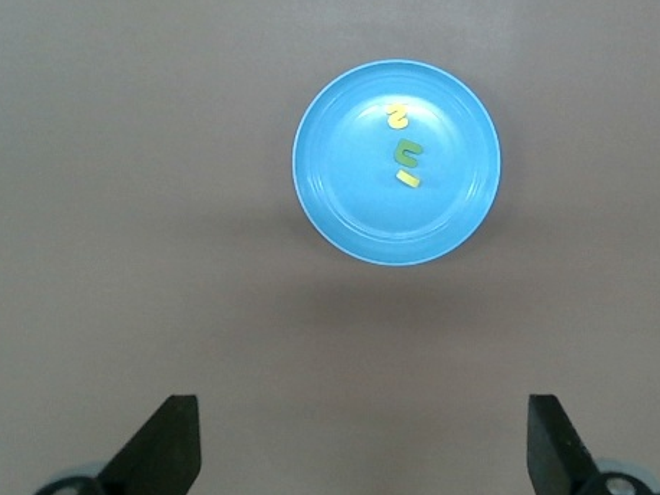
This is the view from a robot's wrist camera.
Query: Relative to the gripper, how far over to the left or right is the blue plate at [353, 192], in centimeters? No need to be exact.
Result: Left by 4 cm
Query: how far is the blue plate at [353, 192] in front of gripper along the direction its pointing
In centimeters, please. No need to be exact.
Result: ~39 cm
